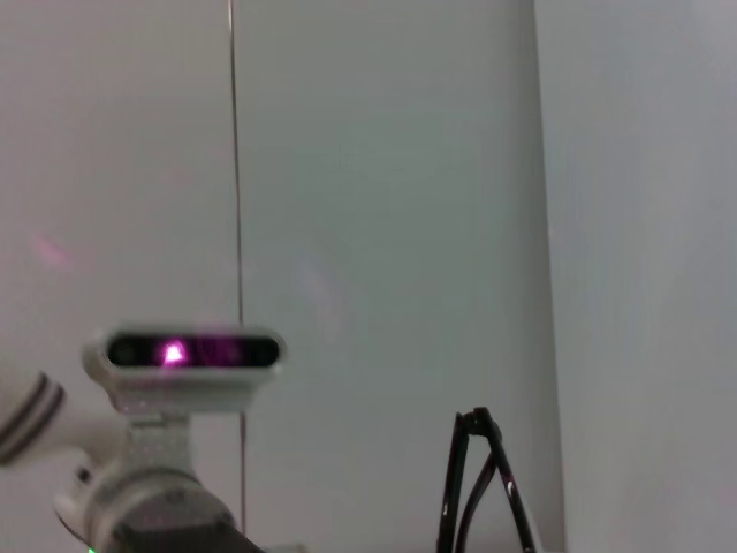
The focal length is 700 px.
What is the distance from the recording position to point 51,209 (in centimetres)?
72.8

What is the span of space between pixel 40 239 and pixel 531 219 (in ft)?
1.886

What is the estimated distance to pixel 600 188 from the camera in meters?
0.810

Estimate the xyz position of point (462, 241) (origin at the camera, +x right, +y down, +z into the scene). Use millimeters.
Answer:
(108, -46, 871)

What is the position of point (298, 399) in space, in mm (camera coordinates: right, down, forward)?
(-90, 140, 806)

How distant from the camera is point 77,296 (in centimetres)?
73.6

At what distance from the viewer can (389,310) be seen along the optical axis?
0.841m

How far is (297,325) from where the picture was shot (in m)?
0.806

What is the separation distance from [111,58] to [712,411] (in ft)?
2.283

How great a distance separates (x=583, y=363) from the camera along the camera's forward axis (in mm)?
854

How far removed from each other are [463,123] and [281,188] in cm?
24.5

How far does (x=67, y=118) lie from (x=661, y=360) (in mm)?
663

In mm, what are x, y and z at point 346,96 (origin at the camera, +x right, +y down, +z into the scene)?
(-36, -215, 824)

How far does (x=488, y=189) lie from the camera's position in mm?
882

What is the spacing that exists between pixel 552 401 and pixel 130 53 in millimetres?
651

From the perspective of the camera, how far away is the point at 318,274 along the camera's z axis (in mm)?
814

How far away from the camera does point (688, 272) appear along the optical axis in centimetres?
67.9

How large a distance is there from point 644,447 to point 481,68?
1.597 feet
